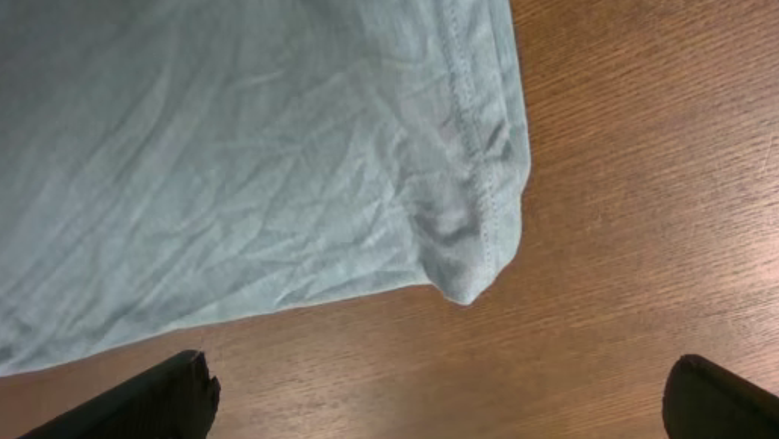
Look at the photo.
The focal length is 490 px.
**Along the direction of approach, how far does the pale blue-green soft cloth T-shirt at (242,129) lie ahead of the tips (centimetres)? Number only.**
15.7

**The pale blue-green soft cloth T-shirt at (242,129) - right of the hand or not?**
nope

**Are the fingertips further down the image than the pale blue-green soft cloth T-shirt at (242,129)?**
yep

